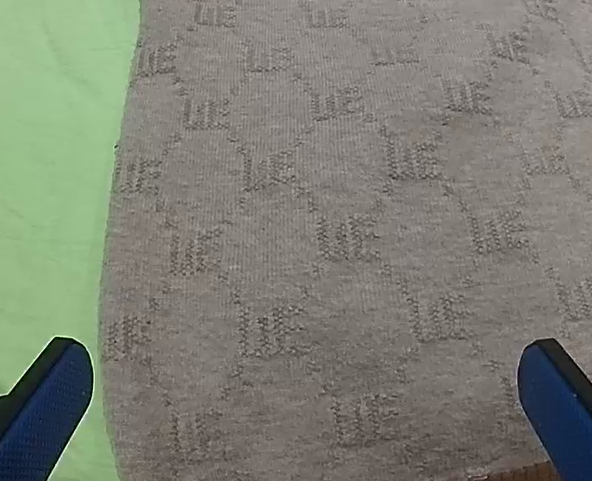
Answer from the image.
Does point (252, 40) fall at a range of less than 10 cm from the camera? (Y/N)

N

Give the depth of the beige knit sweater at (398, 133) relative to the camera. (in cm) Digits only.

23.7

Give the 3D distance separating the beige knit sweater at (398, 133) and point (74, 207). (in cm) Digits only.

16.3

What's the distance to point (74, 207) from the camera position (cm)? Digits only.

24.1

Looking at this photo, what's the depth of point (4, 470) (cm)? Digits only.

7.1

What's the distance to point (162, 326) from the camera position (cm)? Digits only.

20.8

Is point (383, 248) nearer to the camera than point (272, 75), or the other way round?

point (383, 248)

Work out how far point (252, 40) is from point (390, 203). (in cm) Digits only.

12.9

